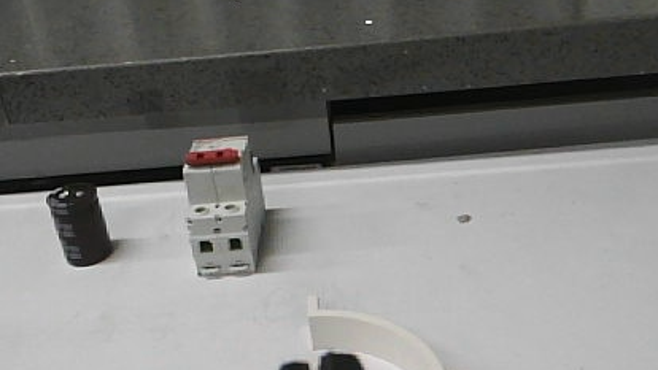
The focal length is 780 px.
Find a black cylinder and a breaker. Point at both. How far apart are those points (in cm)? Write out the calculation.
Black cylinder: pixel (80, 223), depth: about 48.7 cm
Breaker: pixel (220, 167), depth: about 45.8 cm
Offset in the image plane: about 9.6 cm
Depth offset = 48.7 - 45.8 = 2.9 cm
Straight-line distance = sqrt(offset in the image plane^2 + depth offset^2) = sqrt(9.6^2 + 2.9^2) = 10.0 cm
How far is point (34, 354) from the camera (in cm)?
42.7
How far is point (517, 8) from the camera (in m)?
0.559
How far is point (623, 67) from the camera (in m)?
0.528
